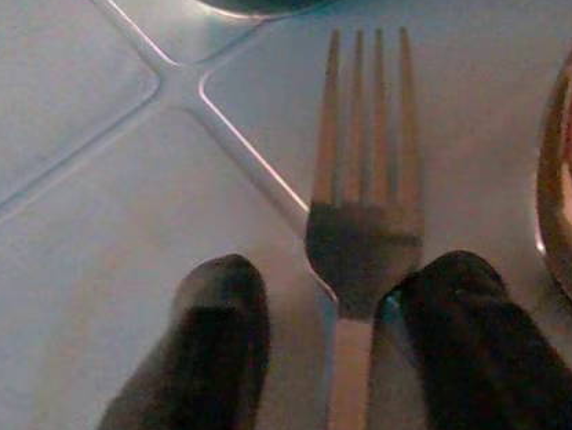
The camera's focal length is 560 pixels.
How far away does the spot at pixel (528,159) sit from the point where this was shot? 11.0 cm
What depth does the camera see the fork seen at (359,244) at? 11.3 cm
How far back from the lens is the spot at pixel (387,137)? 12.2 cm
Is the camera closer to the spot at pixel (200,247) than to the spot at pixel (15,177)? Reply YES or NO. YES
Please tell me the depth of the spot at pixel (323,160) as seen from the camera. 12.2 cm
